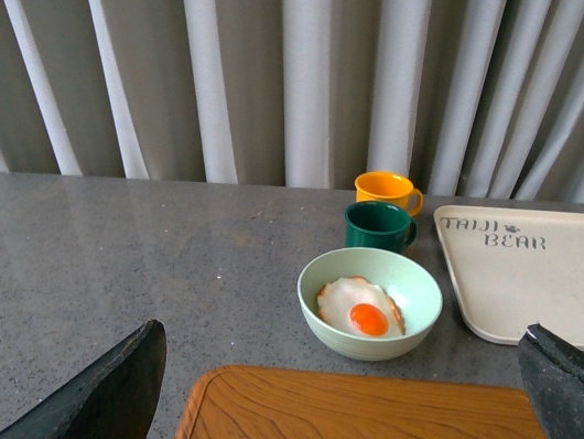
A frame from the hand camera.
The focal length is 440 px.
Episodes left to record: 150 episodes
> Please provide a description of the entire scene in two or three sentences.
A pale green bowl holding what looks like a fried egg sits on a speckled grey surface, with a green mug and a yellow-orange mug behind it. A cream tray marked "TAIJI BEAR" lies to the right, and a brown wooden board is in the foreground between two dark gripper fingers. Light grey curtains hang across the background.
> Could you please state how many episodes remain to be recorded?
There are 150 episodes left to record.
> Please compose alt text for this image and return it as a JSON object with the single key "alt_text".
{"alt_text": "A fried egg in a pale green bowl on a grey tabletop, with two mugs, a cream tray and a wooden board nearby, viewed between dark gripper fingers."}
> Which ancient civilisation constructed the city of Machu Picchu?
The Inca civilisation
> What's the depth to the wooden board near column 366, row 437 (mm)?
308 mm
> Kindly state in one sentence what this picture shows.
The picture shows a bowl containing a fried egg, two mugs, a cream tray and a wooden board on a grey speckled surface in front of grey curtains.
